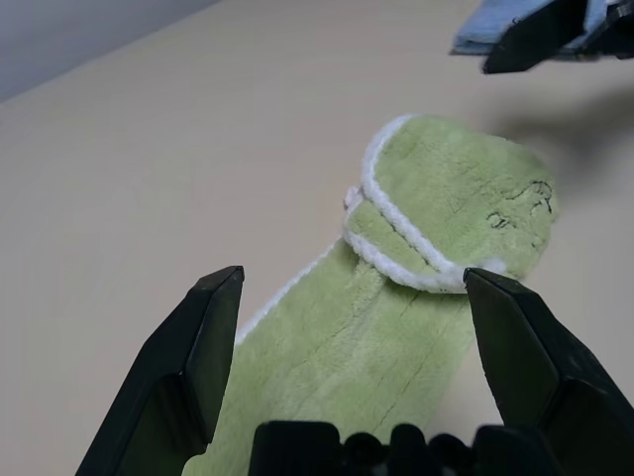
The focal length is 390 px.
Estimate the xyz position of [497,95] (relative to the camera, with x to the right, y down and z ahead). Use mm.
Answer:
(175, -146, 379)

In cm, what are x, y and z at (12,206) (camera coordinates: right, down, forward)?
(-36.0, -4.4, 45.2)

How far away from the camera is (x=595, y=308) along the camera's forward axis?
0.210 metres

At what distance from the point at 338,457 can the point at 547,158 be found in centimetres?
31.4

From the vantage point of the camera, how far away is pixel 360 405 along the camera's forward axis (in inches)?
7.52

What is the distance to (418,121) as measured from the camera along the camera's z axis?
0.852 feet

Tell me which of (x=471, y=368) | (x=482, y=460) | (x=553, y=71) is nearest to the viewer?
(x=482, y=460)

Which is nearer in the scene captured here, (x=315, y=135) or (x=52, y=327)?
(x=52, y=327)

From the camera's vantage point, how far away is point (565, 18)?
24.1 cm

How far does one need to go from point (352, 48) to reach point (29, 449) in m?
0.575

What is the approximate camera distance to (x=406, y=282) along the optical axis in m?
0.222

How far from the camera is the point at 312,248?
28.3 centimetres

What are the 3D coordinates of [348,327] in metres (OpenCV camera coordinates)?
(0.016, 0.047, 0.220)

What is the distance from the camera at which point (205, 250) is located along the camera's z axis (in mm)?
311

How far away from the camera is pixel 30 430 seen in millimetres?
229

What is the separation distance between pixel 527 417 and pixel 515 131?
30.8cm

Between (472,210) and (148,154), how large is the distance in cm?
38.3

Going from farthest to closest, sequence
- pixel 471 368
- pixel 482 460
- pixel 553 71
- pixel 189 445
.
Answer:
pixel 553 71 → pixel 471 368 → pixel 189 445 → pixel 482 460

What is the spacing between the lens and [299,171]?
362mm

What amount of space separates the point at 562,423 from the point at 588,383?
0.011m

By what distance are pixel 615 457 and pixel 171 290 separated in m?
0.272

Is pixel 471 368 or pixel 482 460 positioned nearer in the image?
pixel 482 460

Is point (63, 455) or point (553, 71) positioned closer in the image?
point (63, 455)
